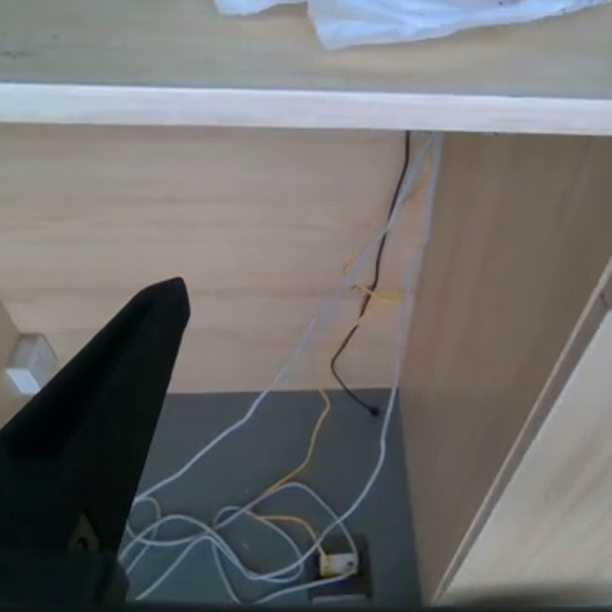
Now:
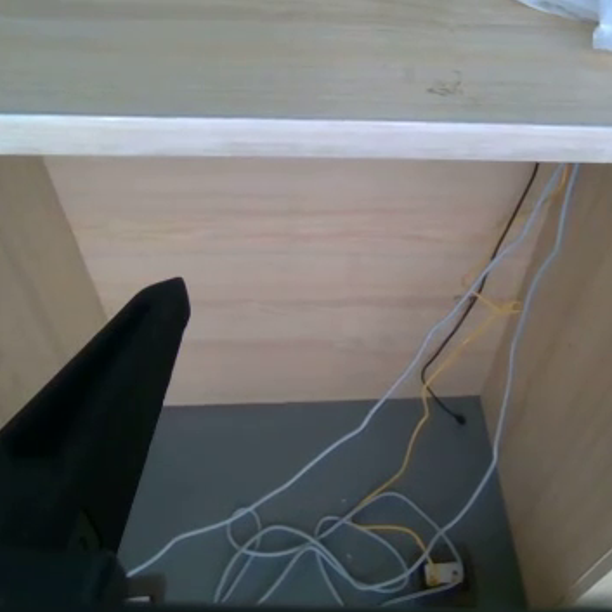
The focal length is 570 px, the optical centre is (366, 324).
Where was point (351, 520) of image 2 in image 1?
[251, 510]
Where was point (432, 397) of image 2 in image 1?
[342, 389]
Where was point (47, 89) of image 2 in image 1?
out of view
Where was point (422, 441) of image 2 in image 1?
[331, 432]
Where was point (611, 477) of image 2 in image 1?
[462, 467]
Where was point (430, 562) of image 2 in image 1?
[323, 552]
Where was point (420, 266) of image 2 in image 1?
[310, 254]
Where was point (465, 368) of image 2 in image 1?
[375, 359]
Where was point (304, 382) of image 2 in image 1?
[215, 371]
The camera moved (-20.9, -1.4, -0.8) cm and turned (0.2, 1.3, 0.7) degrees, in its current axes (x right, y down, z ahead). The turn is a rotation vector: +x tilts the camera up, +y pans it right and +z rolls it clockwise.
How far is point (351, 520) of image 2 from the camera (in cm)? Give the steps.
Same point in image 1: (251, 510)
Lens distortion: small
Without the rotation = (251, 510) rotated by (-0.2, -1.3, -0.7) degrees = (240, 515)
Parallax in x = 240 - 351 = -111 px
Pixels from centre = 240 - 366 = -126 px
Depth = (focal length * move right - pixels from centre * move ahead) / parallax = (570 * (-20.9) - (-126) * (-0.8)) / (-111) = (-11913 - 100.8) / (-111) = -12013.8 / (-111) = 108.2 cm
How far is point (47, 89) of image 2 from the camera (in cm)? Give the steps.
Same point in image 1: out of view, so can't triangulate
Depth by eye ~ 23.4 cm
